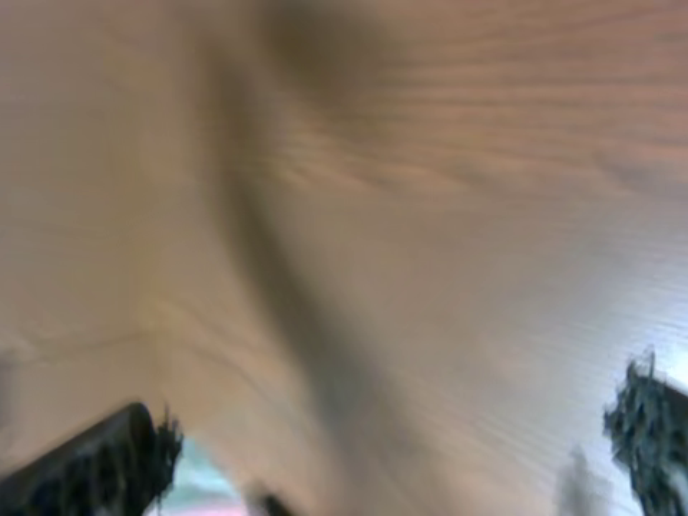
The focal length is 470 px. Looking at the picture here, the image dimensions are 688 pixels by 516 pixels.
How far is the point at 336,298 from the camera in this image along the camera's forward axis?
39.9 cm

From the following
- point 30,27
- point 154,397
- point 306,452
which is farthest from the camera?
point 154,397

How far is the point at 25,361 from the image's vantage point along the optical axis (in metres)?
0.75

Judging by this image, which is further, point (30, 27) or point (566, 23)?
point (30, 27)

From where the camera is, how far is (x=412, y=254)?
312 millimetres

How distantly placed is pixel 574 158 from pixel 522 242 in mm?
51

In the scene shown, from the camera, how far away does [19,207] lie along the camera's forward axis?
70.6 centimetres

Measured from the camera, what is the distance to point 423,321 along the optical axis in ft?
1.03

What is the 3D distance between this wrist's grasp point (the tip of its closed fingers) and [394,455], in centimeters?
30.7

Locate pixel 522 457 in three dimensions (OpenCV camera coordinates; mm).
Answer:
(105, 118, 267)

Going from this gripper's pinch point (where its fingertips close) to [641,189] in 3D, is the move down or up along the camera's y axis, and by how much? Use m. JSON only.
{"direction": "up", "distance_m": 0.063}

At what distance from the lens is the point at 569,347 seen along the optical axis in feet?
0.75

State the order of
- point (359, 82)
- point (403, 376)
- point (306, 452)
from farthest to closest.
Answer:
point (306, 452), point (403, 376), point (359, 82)

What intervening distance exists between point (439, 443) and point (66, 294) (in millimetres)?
675

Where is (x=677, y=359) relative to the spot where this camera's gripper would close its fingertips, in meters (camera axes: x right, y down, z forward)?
(0.136, 0.009, 0.094)

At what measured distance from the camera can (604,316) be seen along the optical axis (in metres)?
0.21

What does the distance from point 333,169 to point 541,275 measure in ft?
0.62

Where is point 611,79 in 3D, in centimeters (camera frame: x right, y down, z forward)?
(11.4, -7.6, 18.9)

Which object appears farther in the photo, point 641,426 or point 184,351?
point 184,351

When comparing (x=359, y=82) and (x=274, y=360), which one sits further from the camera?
(x=274, y=360)

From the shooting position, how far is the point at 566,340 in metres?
0.23

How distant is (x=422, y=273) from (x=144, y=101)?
62.6 cm

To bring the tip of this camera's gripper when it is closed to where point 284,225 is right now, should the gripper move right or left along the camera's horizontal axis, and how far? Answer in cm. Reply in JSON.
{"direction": "left", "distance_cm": 6.2}

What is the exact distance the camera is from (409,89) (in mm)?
286

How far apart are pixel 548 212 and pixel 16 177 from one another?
0.75 meters

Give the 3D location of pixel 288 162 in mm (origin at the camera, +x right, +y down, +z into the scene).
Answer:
(-49, -86, 422)

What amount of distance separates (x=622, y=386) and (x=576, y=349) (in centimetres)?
2.6
